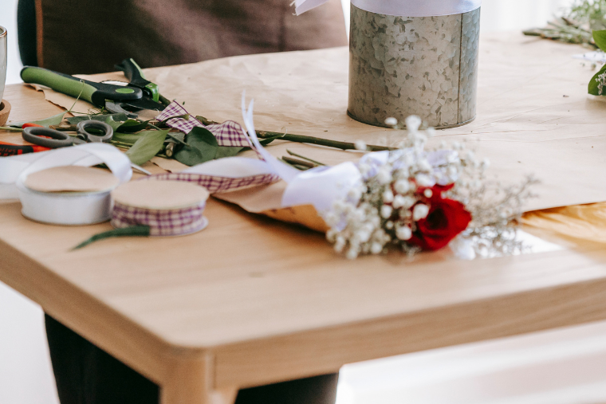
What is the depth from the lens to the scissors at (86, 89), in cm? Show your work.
Edge pixels: (21, 71), (169, 103)
Actual span parallel to the image plane ≈ 13.9 cm
Apparent span = √((169 − 21)² + (103 − 71)²) = 151 px
Focal length ≈ 2530 px
Depth = focal length × actual span / apparent span = 2530 × 13.9 / 151 = 232.9 cm
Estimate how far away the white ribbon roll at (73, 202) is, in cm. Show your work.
Edge pixels: (15, 179), (129, 179)
Actual span parallel to the image plane ≈ 9.0 cm
Apparent span = 129 − 15 = 114 px
Depth = focal length × actual span / apparent span = 2530 × 9.0 / 114 = 199.7 cm
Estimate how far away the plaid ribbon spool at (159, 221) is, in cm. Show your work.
Edge pixels: (110, 221), (206, 219)
Actual span parallel to the image plane ≈ 7.5 cm
Apparent span = √((206 − 110)² + (221 − 219)²) = 96 px
Depth = focal length × actual span / apparent span = 2530 × 7.5 / 96 = 197.7 cm
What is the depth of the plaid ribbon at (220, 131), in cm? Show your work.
Edge pixels: (159, 113), (250, 143)
Actual span parallel to the image plane ≈ 8.3 cm
Apparent span = √((250 − 159)² + (143 − 113)²) = 96 px
Depth = focal length × actual span / apparent span = 2530 × 8.3 / 96 = 218.7 cm
